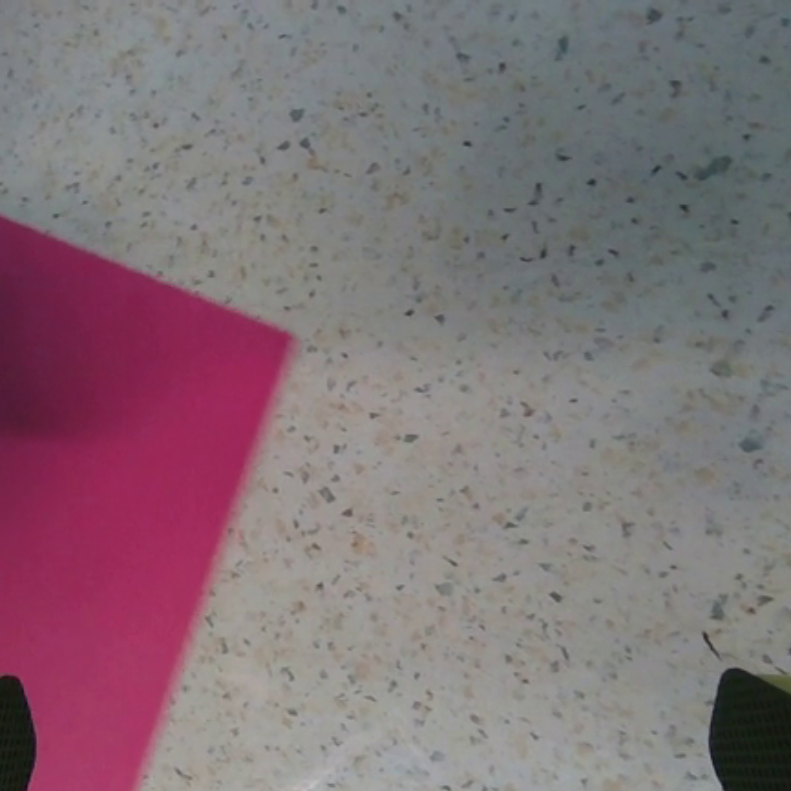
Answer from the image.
[request] What is the forward (approach-axis) distance from the jaw tips to the pink paper sheet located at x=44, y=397 (cm)?
[reply] 15.2 centimeters
[request] Which direction, left or right, aligns the end effector with the pink paper sheet?
[reply] left
